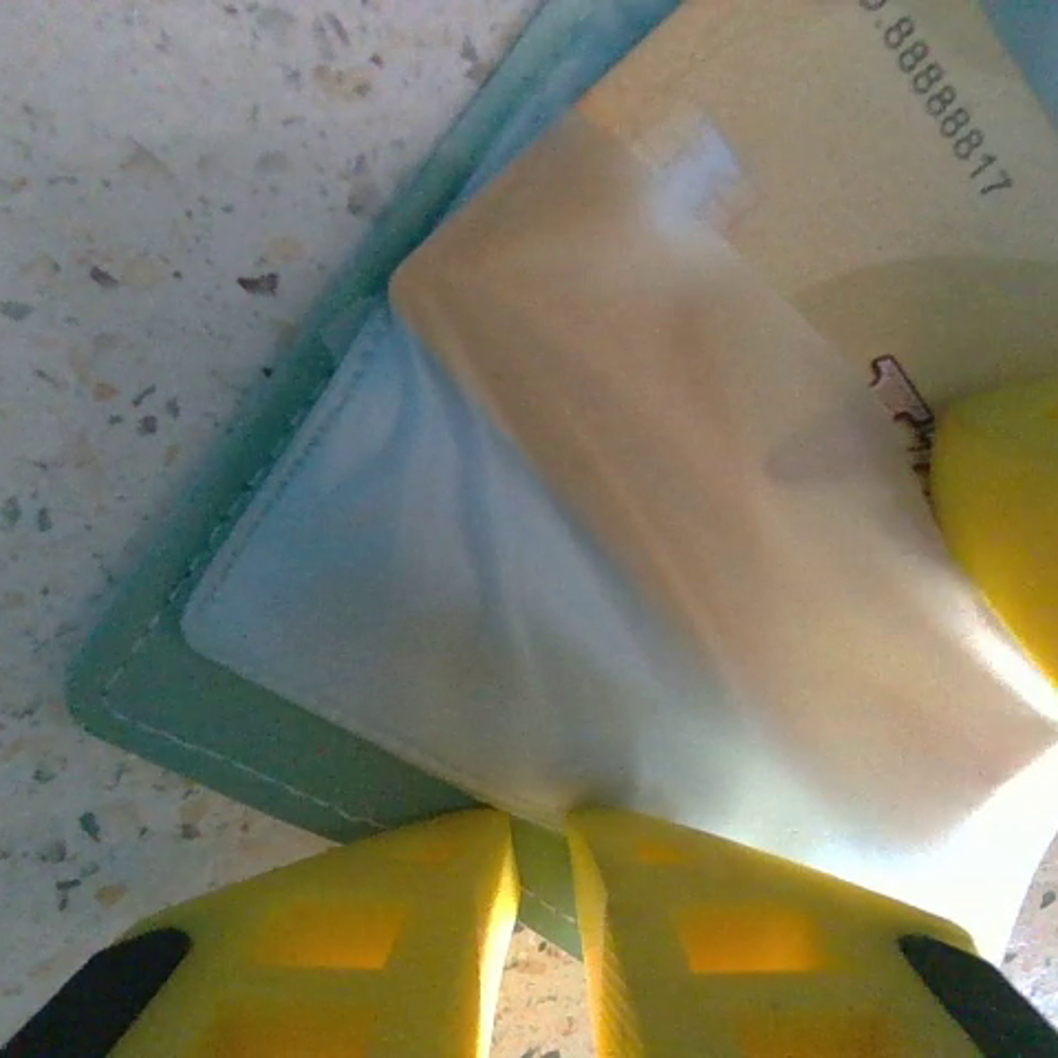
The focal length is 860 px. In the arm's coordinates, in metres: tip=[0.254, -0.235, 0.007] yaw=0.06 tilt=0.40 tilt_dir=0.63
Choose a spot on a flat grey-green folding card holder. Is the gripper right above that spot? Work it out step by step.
Flat grey-green folding card holder: at (298, 748)
Going straight down, the gripper lands at: (540, 842)
Gap right in the picture ~ -0.024 m
Gap up in the picture ~ 0.015 m
Picture right, in the arm's axes = (cos(yaw), sin(yaw)) = (cos(0.06), sin(0.06)) = (0.998, 0.060)
Picture up, in the arm's axes = (-sin(yaw), cos(yaw)) = (-0.060, 0.998)
Move = gap right * picture right + gap up * picture up = -0.024 * (0.998, 0.060) + 0.015 * (-0.060, 0.998) = (-0.025, 0.014) m
Target = tip + move = (0.254, -0.235) + (-0.025, 0.014) = (0.229, -0.221) m
Length of the move = sqrt((-0.025)**2 + 0.014**2) = 0.029 m
Lined up (within 0.02 m)? 0.029 >= 0.02, so no
